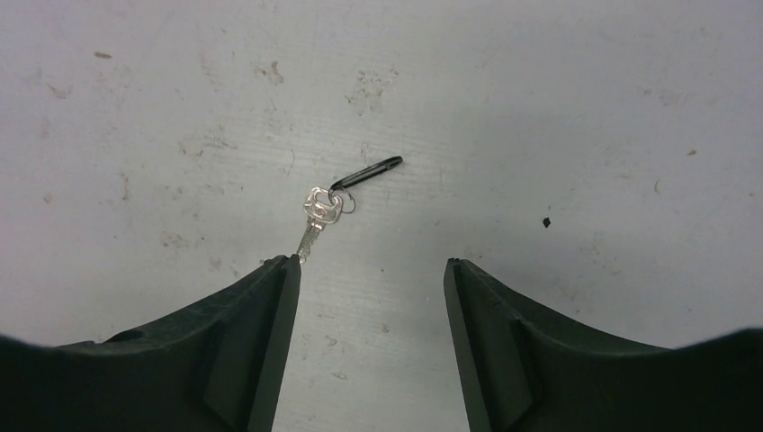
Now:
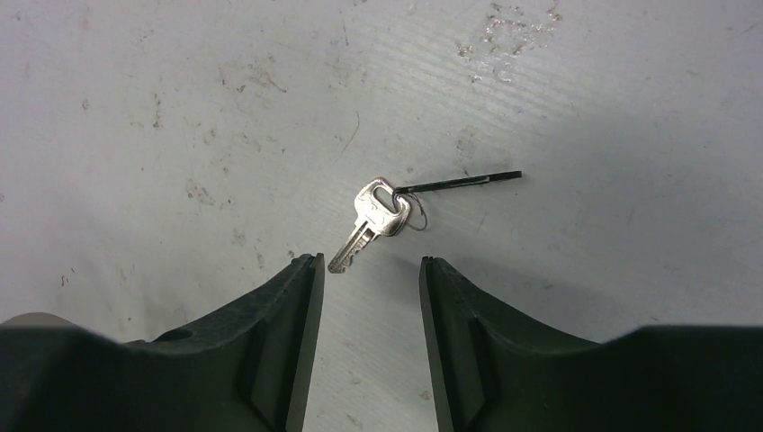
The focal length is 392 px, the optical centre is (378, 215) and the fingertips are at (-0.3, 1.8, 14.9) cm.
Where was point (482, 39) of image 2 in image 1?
[359, 91]
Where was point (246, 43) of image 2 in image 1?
[200, 122]
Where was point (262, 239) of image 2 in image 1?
[236, 259]
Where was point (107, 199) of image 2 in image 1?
[78, 274]
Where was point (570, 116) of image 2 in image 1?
[419, 122]
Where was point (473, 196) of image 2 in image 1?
[378, 183]
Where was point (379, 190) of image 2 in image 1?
[318, 194]
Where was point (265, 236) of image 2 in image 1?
[238, 255]
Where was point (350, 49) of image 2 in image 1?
[278, 112]
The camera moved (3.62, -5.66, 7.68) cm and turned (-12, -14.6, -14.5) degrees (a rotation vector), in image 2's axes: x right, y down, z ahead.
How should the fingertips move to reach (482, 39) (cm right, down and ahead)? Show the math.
Same point in image 1: (359, 91)
Lens distortion: small
Corrected for the turn = (359, 91) rotated by (12, 14.6, 14.5) degrees = (510, 0)
Parallax in y = 0 - 39 = -39 px
Pixels from centre = 0 - 215 = -215 px
Depth = (focal length * move down - pixels from centre * move ahead) / parallax = (392 * (-5.66) - (-215) * 7.68) / (-39) = (-2218.72 - (-1651.2)) / (-39) = -567.52 / (-39) = 14.6 cm
Right of the camera = (x - centre x) * depth / focal length = (482 - 378) * 14.6 / 392 = 3.9 cm
Down from the camera = (y - centre y) * depth / focal length = (39 - 215) * 14.6 / 392 = -6.6 cm
From the fingertips = (right, down, depth) - fingertips = (3.9, -6.6, 14.6) - (-0.3, 1.8, 14.9) = (4.2, -8.4, -0.3) cm
Is that point where the fingertips would close? no
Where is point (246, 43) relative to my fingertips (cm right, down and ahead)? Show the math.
Same point in image 1: (200, 122)
Lens distortion: small
Corrected for the turn = (200, 122) rotated by (12, 14.6, 14.5) degrees = (339, 9)
Parallax in x = 339 - 246 = 93 px
Pixels from centre = 339 - 378 = -39 px
Depth = (focal length * move right - pixels from centre * move ahead) / parallax = (392 * 3.62 - (-39) * 7.68) / 93 = (1419.04 - (-299.52)) / 93 = 1718.56 / 93 = 18.5 cm
Right of the camera = (x - centre x) * depth / focal length = (246 - 378) * 18.5 / 392 = -6.2 cm
Down from the camera = (y - centre y) * depth / focal length = (43 - 215) * 18.5 / 392 = -8.1 cm
From the fingertips = (right, down, depth) - fingertips = (-6.2, -8.1, 18.5) - (-0.3, 1.8, 14.9) = (-5.9, -9.9, 3.6) cm
Is that point where the fingertips would close? no
